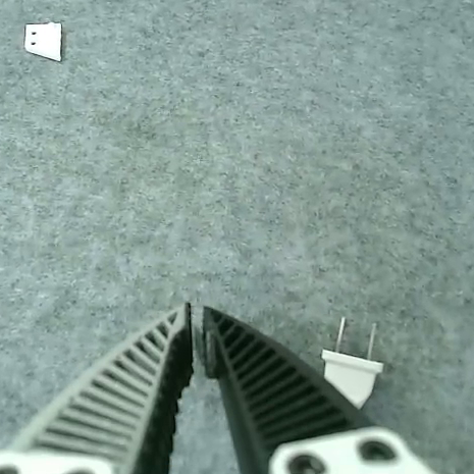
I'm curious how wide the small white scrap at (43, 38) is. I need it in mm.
18 millimetres wide.
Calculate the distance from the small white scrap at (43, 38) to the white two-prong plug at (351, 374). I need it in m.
roughly 0.215 metres
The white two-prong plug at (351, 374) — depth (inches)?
I'd say 6.7 inches.
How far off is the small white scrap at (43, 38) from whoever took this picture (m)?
Around 0.237 metres.
